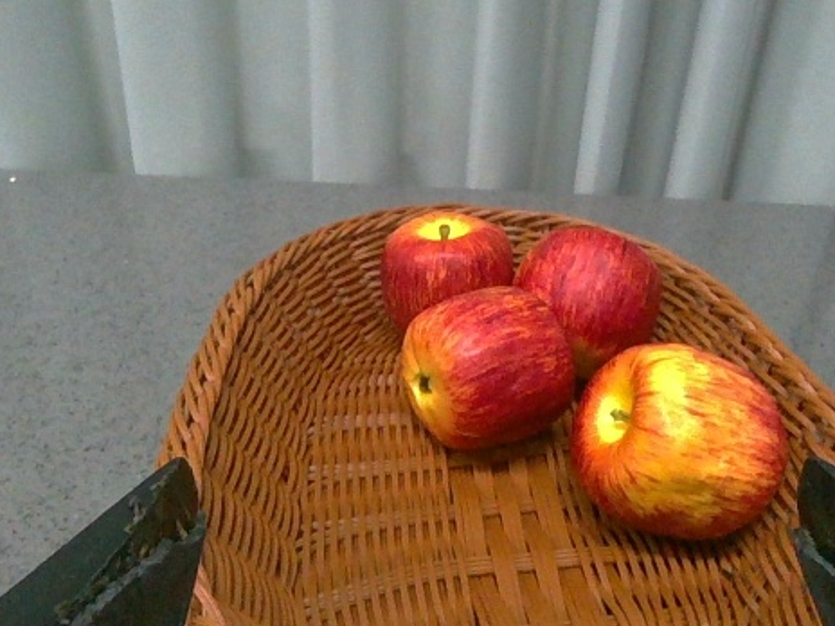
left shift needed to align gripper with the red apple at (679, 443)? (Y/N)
N
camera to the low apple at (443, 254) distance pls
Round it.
Around 34 cm
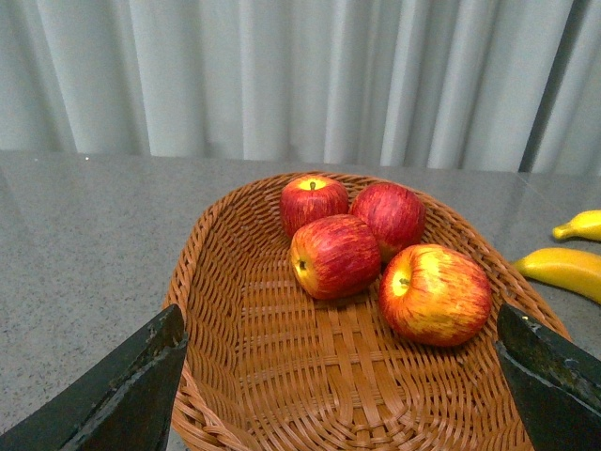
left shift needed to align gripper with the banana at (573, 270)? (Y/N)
N
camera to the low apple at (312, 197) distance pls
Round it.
Around 34 cm
